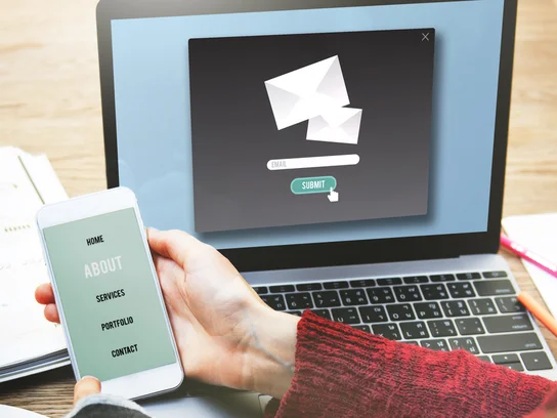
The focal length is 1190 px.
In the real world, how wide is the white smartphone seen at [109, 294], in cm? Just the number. 6.3
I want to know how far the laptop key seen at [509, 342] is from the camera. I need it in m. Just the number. 0.778
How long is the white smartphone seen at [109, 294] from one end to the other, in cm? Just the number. 13.0
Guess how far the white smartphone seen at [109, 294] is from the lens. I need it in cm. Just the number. 73.5
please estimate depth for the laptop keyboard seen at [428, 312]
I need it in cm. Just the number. 79.1
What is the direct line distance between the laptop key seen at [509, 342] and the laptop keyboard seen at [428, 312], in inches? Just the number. 2.2
